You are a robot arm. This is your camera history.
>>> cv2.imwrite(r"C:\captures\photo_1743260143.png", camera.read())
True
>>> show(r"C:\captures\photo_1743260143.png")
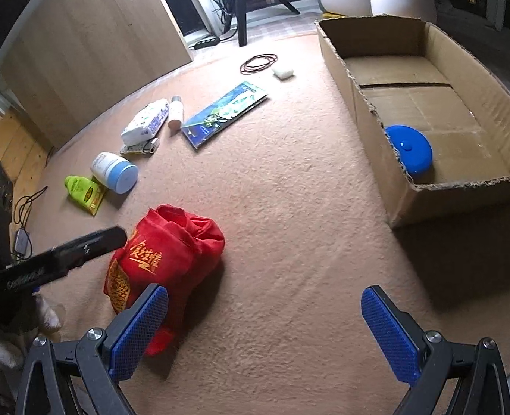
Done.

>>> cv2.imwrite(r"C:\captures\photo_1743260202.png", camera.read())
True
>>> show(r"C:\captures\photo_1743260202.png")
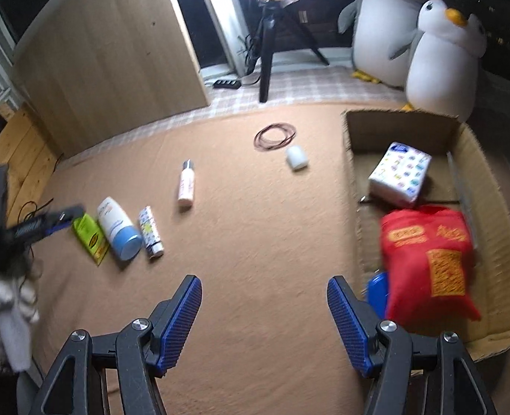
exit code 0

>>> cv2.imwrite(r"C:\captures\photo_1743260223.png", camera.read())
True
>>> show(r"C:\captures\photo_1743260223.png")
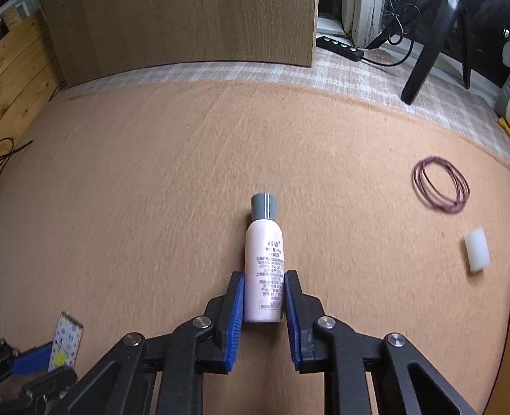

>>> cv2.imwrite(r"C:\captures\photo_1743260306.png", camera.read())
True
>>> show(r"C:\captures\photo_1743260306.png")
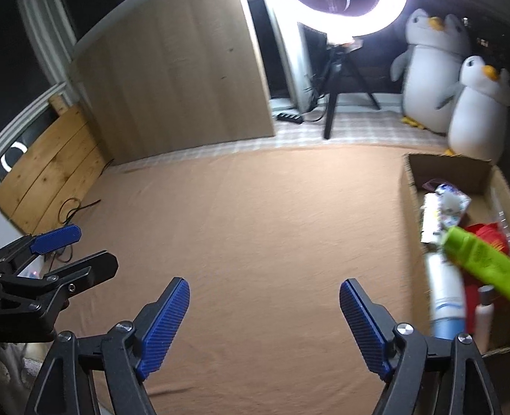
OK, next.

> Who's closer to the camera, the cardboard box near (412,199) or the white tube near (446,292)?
The white tube.
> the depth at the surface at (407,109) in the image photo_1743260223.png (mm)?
180 millimeters.
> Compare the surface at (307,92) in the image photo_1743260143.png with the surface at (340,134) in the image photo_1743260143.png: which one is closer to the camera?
The surface at (340,134) in the image photo_1743260143.png.
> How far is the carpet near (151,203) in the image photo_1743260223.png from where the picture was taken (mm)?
161 millimeters.
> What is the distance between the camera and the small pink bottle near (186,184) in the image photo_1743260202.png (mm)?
300 millimeters.
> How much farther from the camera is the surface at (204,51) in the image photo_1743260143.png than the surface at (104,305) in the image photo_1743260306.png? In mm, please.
97 millimeters.
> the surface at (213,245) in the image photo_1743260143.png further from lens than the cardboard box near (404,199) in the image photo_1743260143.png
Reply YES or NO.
YES.
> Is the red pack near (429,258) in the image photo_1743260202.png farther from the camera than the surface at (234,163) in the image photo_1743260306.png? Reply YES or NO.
NO.
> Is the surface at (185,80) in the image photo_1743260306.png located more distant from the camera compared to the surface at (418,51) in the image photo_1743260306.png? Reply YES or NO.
YES.
